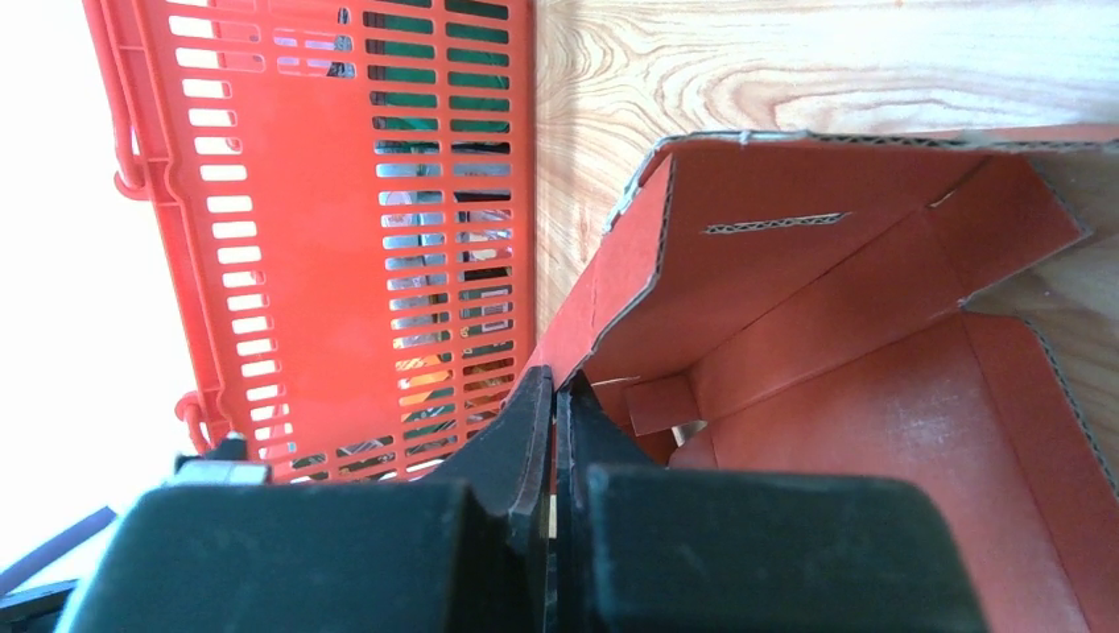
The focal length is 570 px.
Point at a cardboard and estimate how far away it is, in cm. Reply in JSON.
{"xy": [705, 286], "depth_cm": 13.1}
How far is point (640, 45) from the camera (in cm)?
24.7
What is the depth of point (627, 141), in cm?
26.8
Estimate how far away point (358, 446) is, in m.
0.43
